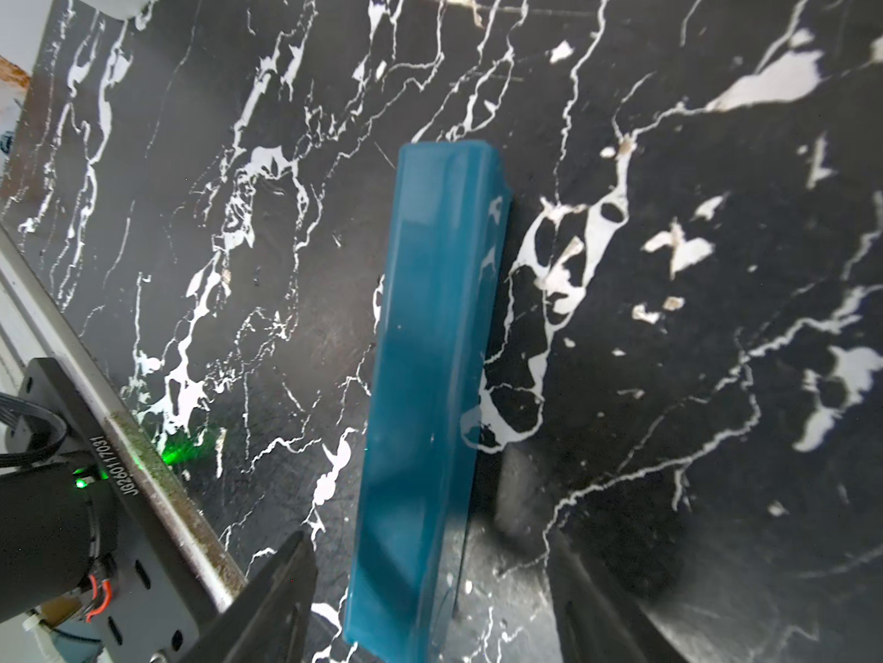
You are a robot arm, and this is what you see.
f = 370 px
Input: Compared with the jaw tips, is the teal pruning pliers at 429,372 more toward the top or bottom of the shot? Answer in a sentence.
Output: The teal pruning pliers at 429,372 is closer to the top edge than the jaw tips.
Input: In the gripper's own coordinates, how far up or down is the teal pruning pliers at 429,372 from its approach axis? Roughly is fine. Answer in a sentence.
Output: In the tool frame, the vertical correction needed to align with the teal pruning pliers at 429,372 is 4 cm up.
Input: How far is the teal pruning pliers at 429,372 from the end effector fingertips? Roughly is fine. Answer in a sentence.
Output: The teal pruning pliers at 429,372 sits 4 cm from the gripper's fingertips.
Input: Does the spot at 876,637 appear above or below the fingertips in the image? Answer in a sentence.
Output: In the image, the spot at 876,637 is below the fingertips.
